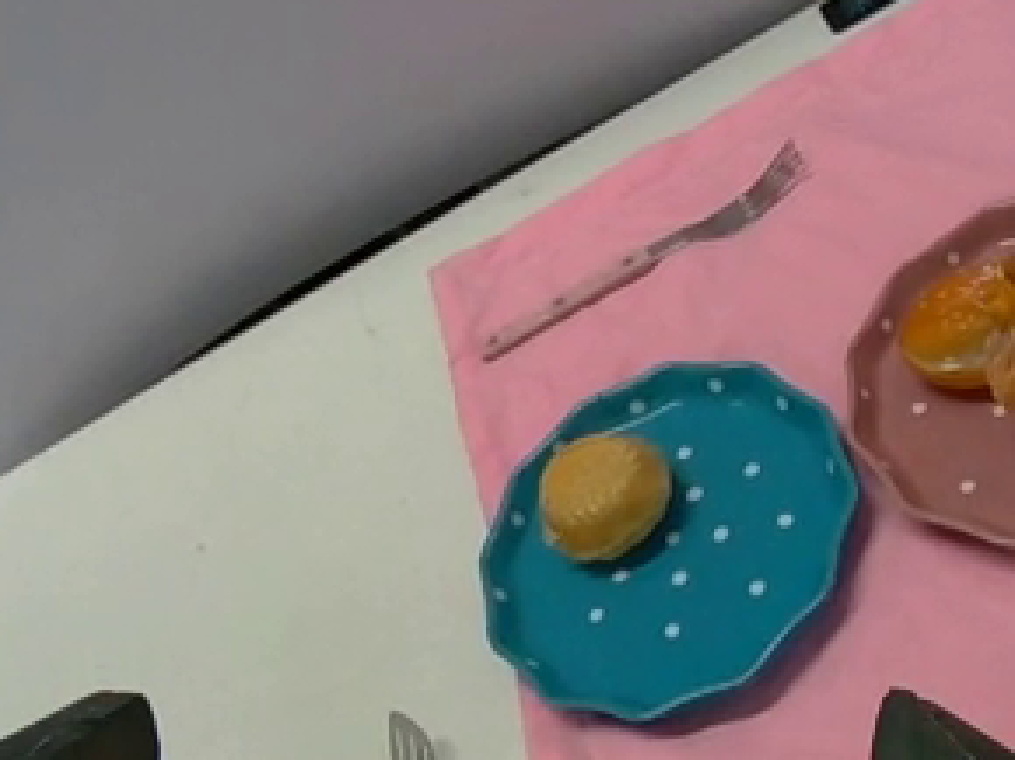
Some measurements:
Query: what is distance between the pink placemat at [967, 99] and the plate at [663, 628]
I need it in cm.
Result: About 33.1 centimeters.
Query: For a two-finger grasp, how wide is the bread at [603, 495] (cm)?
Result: About 6.4 centimeters.
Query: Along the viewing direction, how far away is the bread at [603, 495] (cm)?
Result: About 66.1 centimeters.
